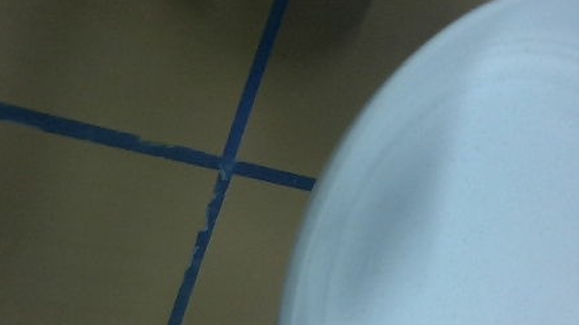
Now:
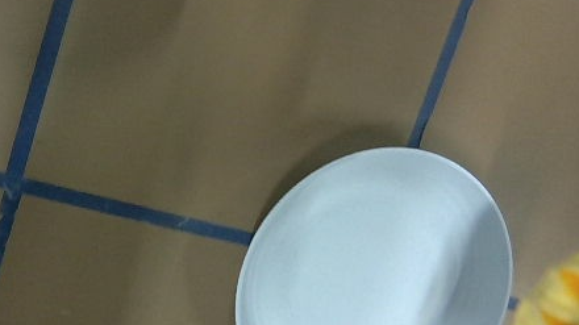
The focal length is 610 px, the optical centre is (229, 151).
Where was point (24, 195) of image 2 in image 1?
[234, 175]
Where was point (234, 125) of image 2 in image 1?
hidden
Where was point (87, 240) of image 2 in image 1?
[279, 211]
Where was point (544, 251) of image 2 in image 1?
out of view
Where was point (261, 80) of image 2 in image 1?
hidden
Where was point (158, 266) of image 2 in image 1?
hidden
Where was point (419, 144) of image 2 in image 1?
hidden
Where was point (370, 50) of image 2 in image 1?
hidden
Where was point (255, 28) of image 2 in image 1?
[419, 22]
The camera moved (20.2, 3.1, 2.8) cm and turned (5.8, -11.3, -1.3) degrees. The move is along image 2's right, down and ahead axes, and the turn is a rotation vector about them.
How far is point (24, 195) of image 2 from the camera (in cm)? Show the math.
Same point in image 1: (234, 175)
Lens distortion: small
Corrected for the turn = (234, 175) rotated by (-5.8, 11.3, 1.3) degrees = (356, 240)
Parallax in x = 356 - 24 = 332 px
Pixels from centre = 356 - 229 = 127 px
Depth = (focal length · move right - pixels from centre · move ahead) / parallax = (610 · 20.2 - 127 · 2.8) / 332 = (12322 - 355.6) / 332 = 11966.4 / 332 = 36.0 cm
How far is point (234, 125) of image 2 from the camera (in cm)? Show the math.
Same point in image 1: hidden, so can't triangulate
Depth by eye ≈ 38.5 cm
